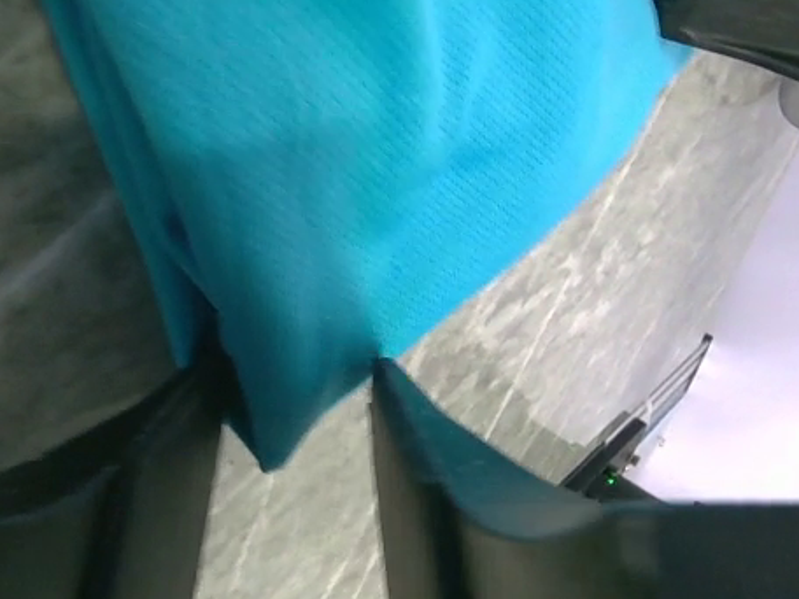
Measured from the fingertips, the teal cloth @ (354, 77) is 67 mm away.
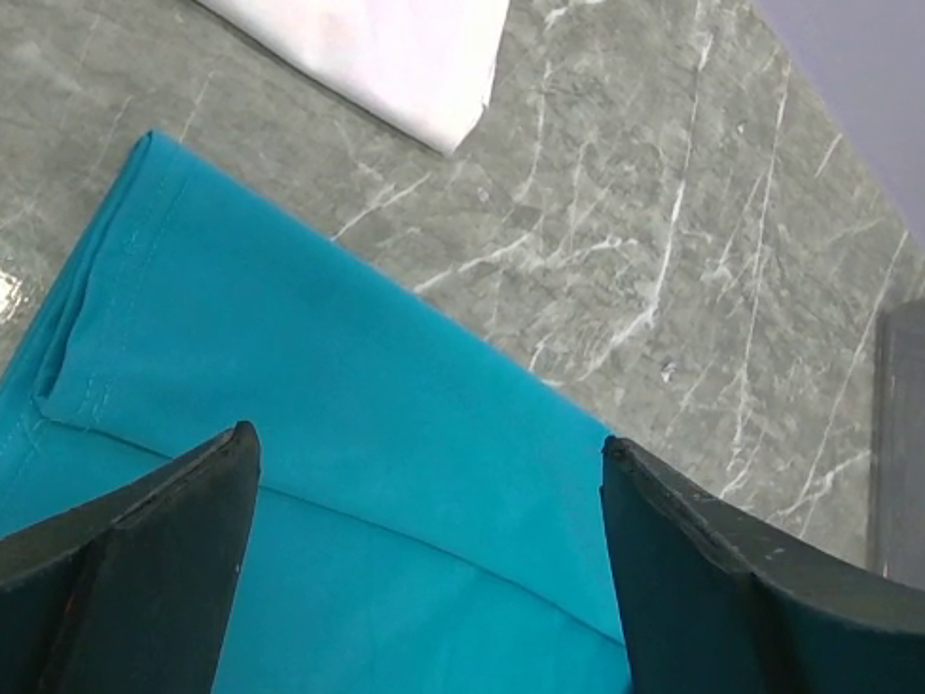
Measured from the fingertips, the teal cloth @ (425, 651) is 237 mm away.
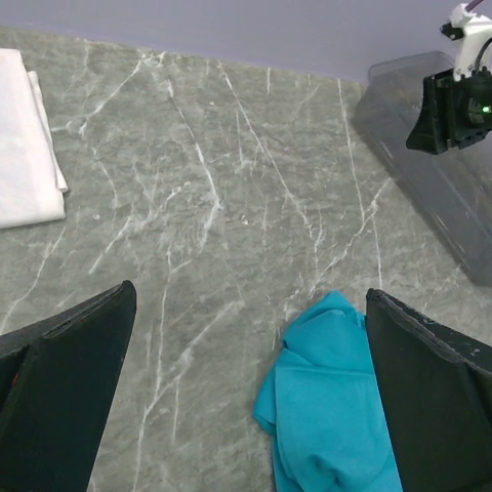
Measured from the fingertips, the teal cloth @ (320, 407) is 275 mm away.
